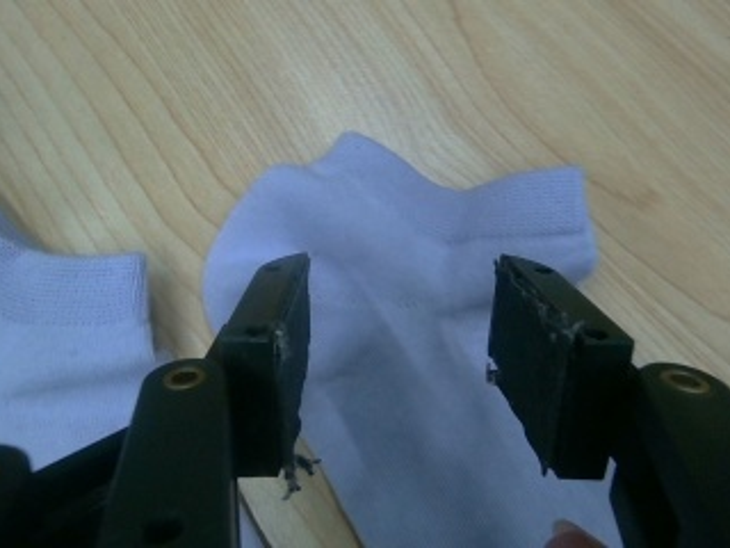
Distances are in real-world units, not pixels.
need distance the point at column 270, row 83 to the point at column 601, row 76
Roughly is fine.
103 mm.
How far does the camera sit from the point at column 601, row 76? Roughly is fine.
157 mm.
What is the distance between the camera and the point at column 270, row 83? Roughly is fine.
150 mm.
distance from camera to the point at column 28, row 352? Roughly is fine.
116 mm.
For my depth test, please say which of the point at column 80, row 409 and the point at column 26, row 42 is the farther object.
The point at column 26, row 42.
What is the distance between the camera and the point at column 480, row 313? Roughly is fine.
117 mm.
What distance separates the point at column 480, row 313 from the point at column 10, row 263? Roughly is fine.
116 mm.
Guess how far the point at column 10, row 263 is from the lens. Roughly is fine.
120 mm.
